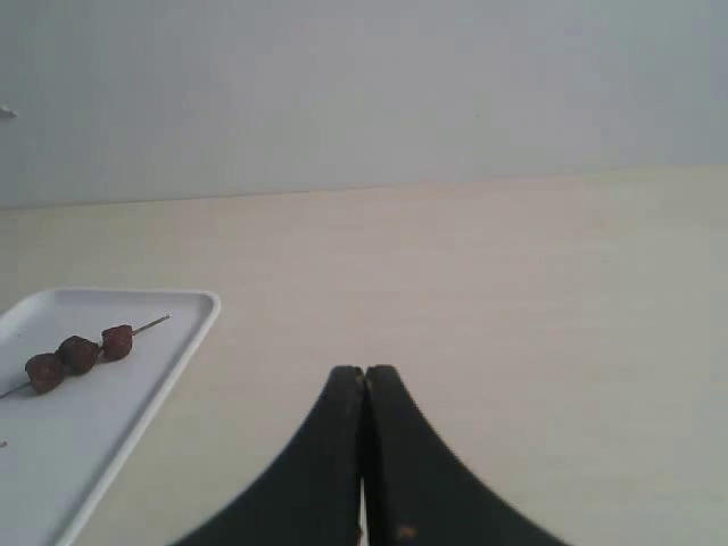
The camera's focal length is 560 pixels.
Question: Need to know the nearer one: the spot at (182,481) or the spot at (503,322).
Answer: spot at (182,481)

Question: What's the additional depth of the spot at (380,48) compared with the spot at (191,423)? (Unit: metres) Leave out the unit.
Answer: 0.204

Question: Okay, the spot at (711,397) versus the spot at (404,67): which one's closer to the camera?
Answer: spot at (711,397)

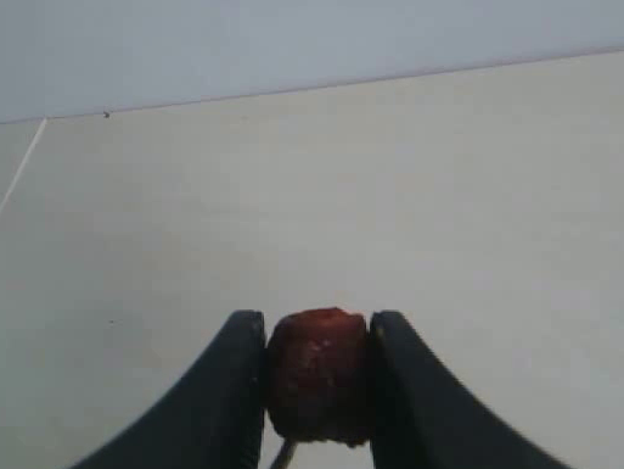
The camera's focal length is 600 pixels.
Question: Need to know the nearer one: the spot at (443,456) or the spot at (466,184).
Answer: spot at (443,456)

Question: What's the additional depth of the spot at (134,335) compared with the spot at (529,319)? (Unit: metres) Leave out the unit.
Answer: 0.161

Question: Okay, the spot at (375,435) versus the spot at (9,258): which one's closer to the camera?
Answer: spot at (375,435)

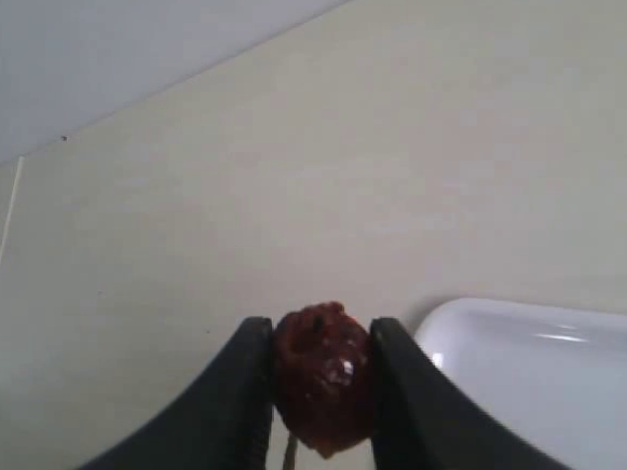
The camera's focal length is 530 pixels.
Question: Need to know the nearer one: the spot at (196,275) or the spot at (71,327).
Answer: spot at (196,275)

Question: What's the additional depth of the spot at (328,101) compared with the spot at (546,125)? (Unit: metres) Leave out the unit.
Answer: 0.101

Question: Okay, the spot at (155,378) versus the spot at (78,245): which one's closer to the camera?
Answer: spot at (155,378)

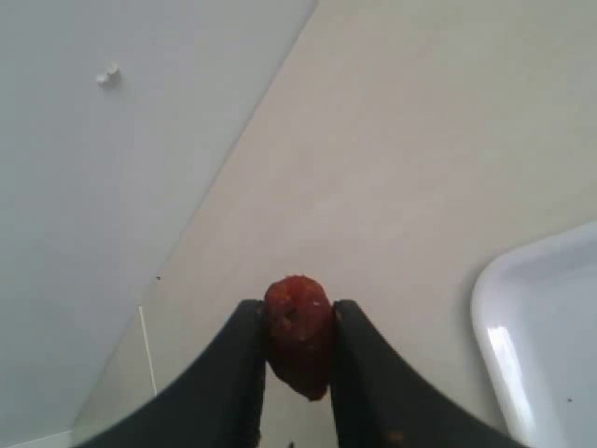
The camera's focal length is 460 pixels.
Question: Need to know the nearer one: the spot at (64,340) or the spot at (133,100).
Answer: spot at (133,100)

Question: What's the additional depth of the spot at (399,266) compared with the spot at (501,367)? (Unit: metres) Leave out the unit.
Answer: 0.062

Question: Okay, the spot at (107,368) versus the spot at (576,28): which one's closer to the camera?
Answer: spot at (576,28)

